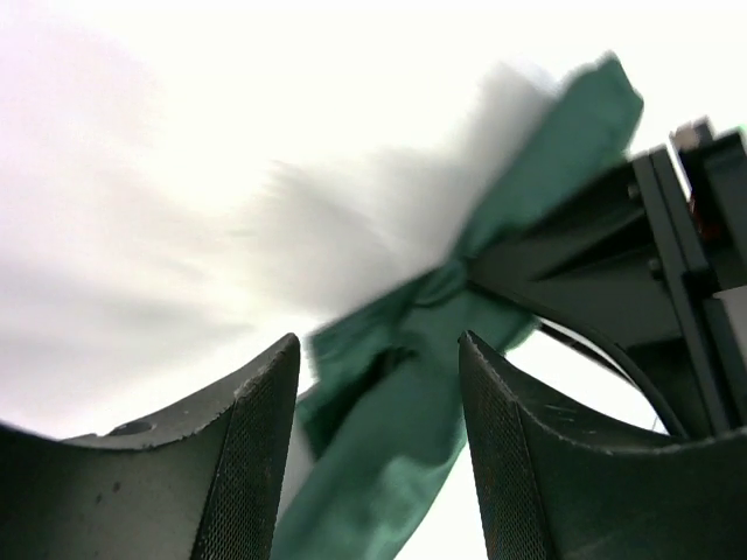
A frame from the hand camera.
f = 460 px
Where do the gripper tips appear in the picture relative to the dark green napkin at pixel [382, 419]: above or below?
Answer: above
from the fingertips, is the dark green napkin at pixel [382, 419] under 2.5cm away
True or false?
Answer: false
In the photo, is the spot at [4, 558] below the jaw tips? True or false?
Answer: true
